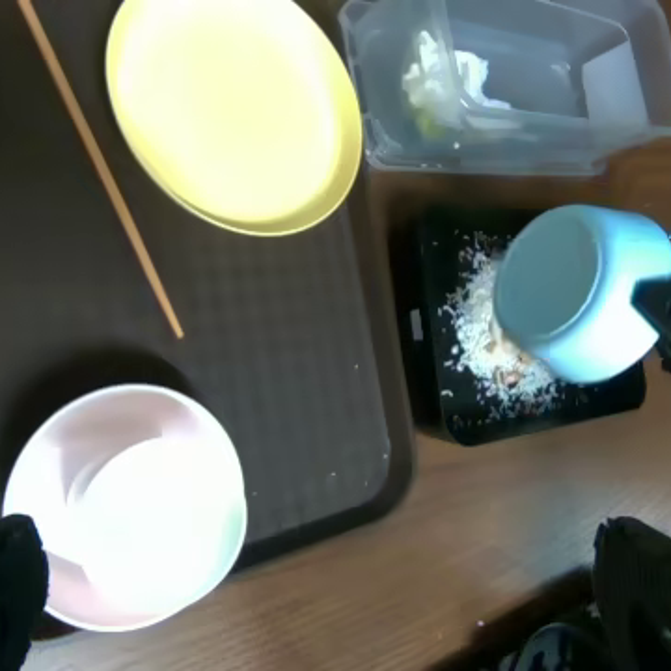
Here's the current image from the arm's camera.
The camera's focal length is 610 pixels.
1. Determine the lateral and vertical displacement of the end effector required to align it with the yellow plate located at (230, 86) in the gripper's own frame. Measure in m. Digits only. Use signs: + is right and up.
-0.059, 0.044
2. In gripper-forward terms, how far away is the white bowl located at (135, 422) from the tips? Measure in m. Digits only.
0.199
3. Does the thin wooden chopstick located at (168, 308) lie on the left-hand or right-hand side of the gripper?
left
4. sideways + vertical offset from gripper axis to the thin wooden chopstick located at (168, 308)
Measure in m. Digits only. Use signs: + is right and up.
-0.090, -0.075
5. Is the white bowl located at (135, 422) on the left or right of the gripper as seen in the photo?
left
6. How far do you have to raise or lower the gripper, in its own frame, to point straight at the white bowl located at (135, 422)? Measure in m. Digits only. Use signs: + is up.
-0.111
